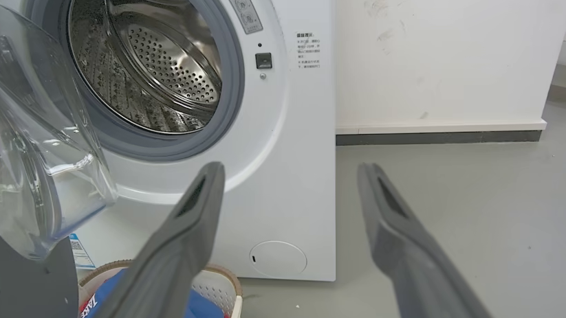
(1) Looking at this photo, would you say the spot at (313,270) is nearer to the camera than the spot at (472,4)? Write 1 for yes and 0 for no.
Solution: 1
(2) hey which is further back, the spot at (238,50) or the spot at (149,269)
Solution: spot at (238,50)
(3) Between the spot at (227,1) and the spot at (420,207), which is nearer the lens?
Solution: spot at (227,1)
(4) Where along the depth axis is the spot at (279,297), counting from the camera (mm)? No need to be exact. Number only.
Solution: 719
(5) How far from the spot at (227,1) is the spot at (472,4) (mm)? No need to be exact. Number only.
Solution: 805
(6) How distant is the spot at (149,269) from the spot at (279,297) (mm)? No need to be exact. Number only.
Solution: 696
